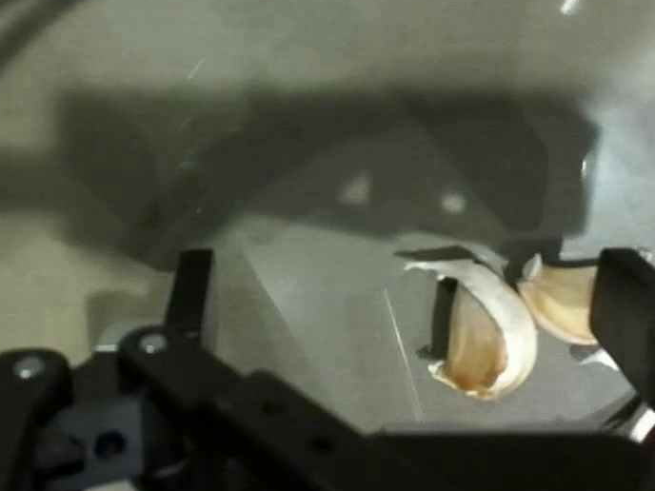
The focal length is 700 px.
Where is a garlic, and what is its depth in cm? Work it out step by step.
Location: (484, 370)
Edge pixels: (462, 259), (494, 397)
Size in the image = √((494 − 462)² + (397 − 259)²) = 142 px
Actual size ≈ 3.8 cm
Distance = focal length × actual size / size in the image = 700 × 3.8 / 142 = 18.7 cm
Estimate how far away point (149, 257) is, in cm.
18.1
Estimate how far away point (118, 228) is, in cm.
17.8
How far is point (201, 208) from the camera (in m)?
0.18
